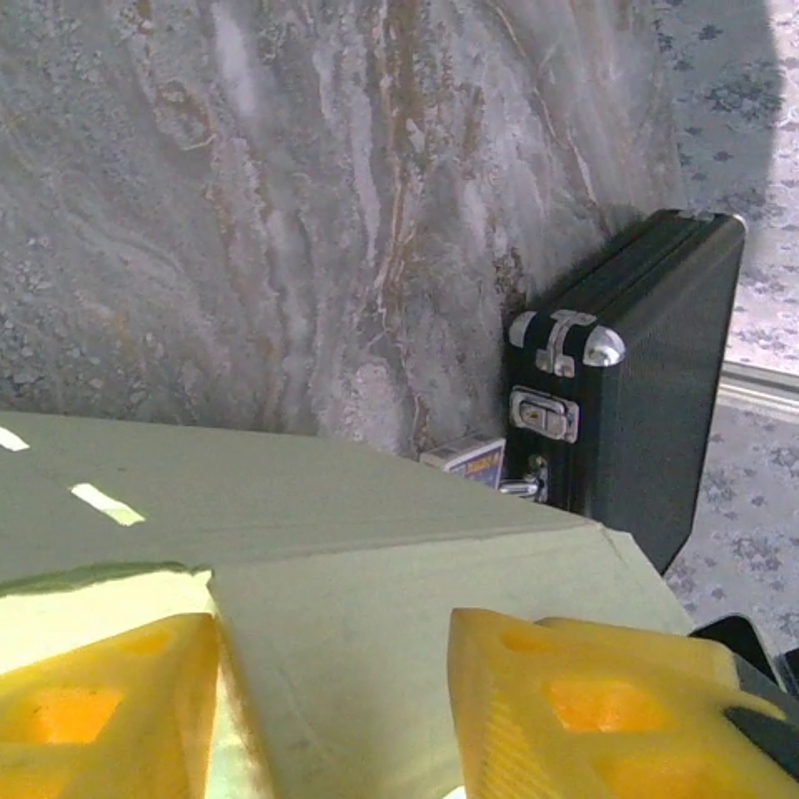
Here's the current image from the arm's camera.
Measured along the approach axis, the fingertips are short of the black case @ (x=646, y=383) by 27.7 centimeters.
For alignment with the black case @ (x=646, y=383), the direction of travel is right.
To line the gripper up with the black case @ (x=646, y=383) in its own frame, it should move 18.4 centimeters right and 8.2 centimeters down.
